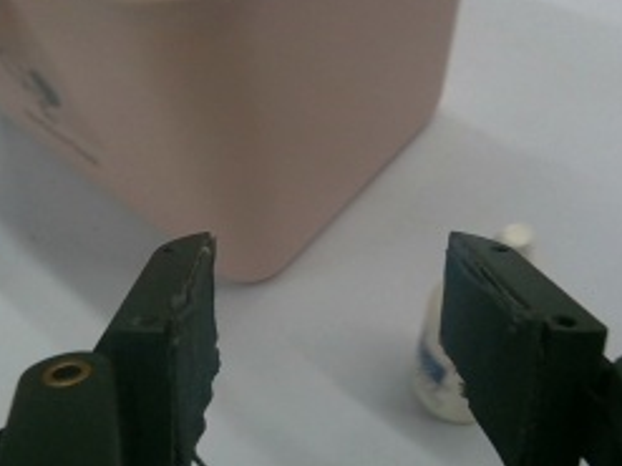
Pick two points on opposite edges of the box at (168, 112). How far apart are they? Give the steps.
Real span ≈ 20.3 cm
Edge pixels: (6, 112), (434, 112)
Span in pixels = 434 - 6 = 428 px
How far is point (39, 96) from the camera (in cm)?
21.7
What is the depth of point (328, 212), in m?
0.225
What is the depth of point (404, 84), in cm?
21.7
